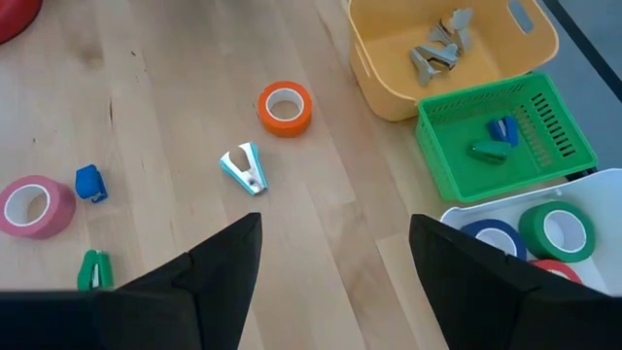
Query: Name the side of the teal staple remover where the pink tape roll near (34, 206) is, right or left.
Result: left
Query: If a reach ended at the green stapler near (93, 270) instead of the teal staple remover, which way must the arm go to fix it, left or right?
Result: right
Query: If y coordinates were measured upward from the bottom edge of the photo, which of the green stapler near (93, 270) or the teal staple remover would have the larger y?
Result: the teal staple remover
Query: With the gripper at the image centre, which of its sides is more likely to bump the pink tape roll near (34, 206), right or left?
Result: left
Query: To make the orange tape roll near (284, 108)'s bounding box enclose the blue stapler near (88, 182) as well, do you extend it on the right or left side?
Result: left
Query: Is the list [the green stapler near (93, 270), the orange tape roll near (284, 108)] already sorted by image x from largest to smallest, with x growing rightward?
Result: no
